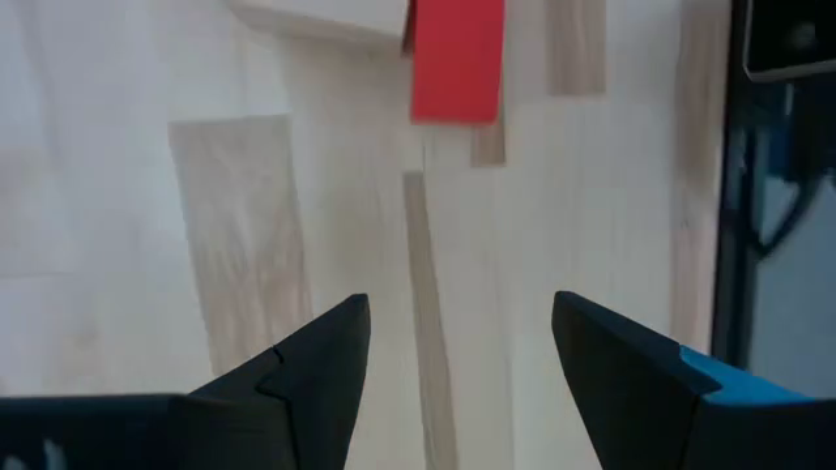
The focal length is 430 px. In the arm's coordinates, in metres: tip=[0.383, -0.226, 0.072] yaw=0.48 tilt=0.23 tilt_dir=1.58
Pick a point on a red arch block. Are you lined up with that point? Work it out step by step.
Red arch block: at (457, 59)
Going straight down, the gripper lands at: (428, 257)
Error right in the image ≈ 0.007 m
Error up in the image ≈ 0.073 m
Image right, in the arm's axes = (cos(yaw), sin(yaw)) = (cos(0.48), sin(0.48)) = (0.887, 0.462)
Image up, in the arm's axes = (-sin(yaw), cos(yaw)) = (-0.462, 0.887)
Move = error right · image right + error up · image up = 0.007 · (0.887, 0.462) + 0.073 · (-0.462, 0.887) = (-0.028, 0.068) m
New position = tip + move = (0.383, -0.226) + (-0.028, 0.068) = (0.355, -0.158) m
Distance to move = √((-0.028)² + 0.068²) = 0.074 m
Lined up (within 0.02 m)? 0.074 ≥ 0.02, so no
